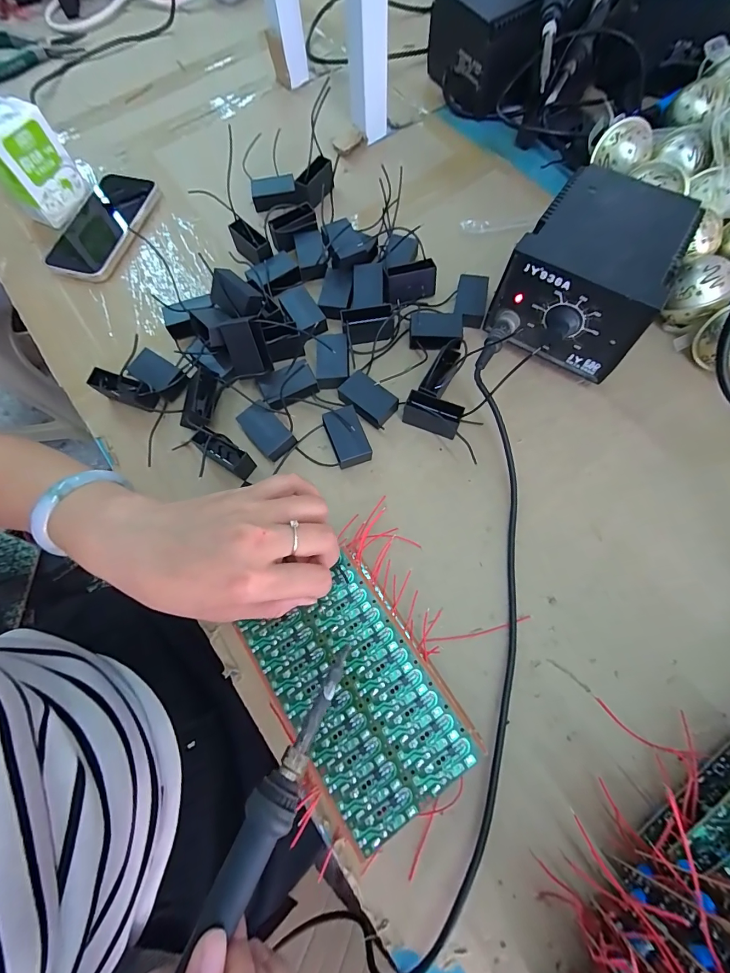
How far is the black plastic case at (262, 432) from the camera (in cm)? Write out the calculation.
Opposite edges: (247, 407), (286, 453)
True size ≈ 5.2 cm
Apparent size = sqrt((286 - 247)^2 + (453 - 407)^2) = 60 px
Focal length ≈ 390 px
Depth = focal length * true size / apparent size = 390 * 5.2 / 60 = 33.8 cm
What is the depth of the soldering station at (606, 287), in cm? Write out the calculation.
Opposite edges: (639, 180), (550, 362)
True size ≈ 17.3 cm
Apparent size = sqrt((639 - 550)^2 + (362 - 180)^2) = 203 px
Depth = focal length * true size / apparent size = 390 * 17.3 / 203 = 33.2 cm
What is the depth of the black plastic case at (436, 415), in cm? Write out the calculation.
Opposite edges: (405, 403), (459, 424)
True size ≈ 5.0 cm
Apparent size = sqrt((459 - 405)^2 + (424 - 403)^2) = 58 px
Depth = focal length * true size / apparent size = 390 * 5.0 / 58 = 33.6 cm
